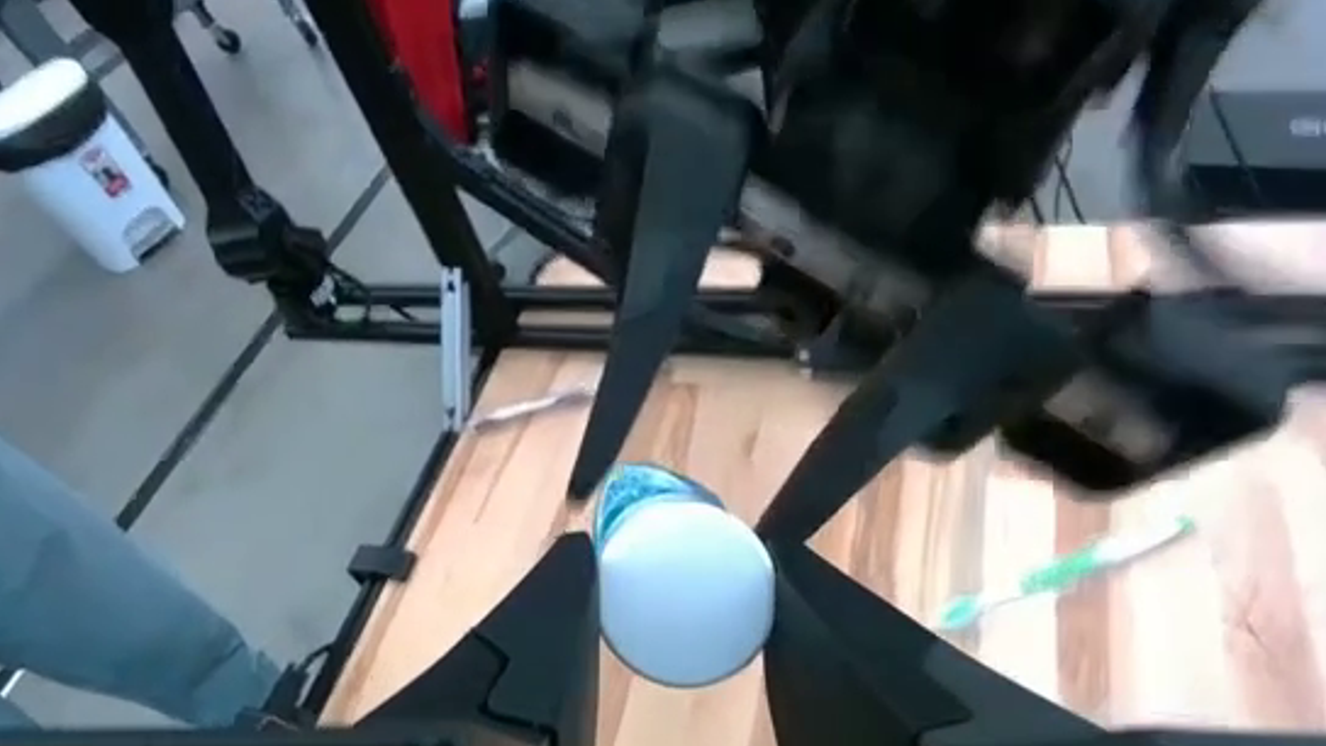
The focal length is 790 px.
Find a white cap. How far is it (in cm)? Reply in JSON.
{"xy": [688, 579], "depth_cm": 9.5}
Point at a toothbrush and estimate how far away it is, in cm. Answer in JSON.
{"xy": [1117, 552], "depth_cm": 52.1}
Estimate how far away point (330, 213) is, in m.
2.873
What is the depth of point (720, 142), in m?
0.158
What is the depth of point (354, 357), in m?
2.328
